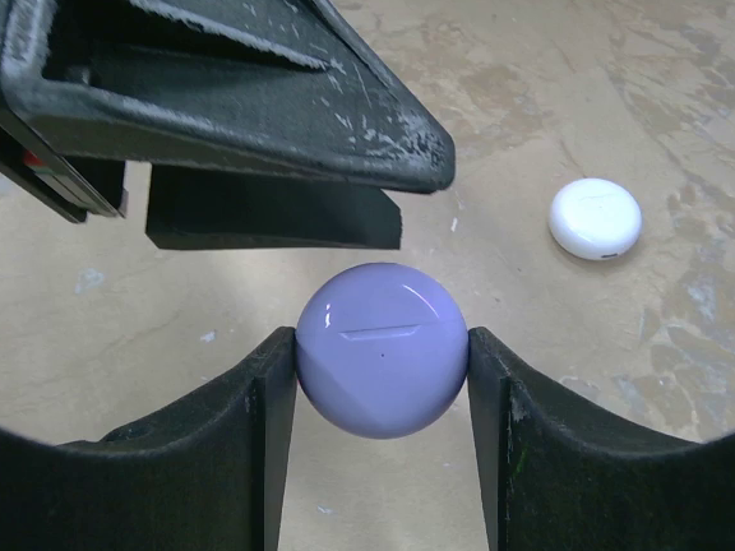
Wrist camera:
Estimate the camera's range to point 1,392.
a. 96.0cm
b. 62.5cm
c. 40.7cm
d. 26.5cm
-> d. 26.5cm
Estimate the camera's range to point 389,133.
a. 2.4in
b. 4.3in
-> b. 4.3in
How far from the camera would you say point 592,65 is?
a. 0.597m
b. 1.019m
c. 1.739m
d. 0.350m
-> d. 0.350m
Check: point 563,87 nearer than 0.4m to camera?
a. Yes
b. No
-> a. Yes
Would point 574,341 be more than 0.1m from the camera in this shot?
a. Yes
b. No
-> a. Yes
